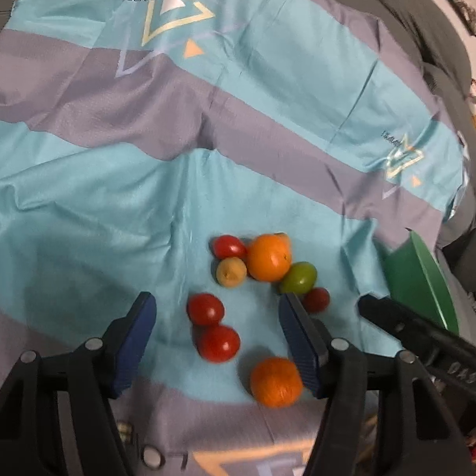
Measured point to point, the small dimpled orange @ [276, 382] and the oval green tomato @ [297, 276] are 10.4 centimeters apart.
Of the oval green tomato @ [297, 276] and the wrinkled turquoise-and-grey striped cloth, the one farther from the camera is the oval green tomato.
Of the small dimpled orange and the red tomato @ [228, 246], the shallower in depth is the small dimpled orange.
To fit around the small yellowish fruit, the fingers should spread 2.7 centimeters.
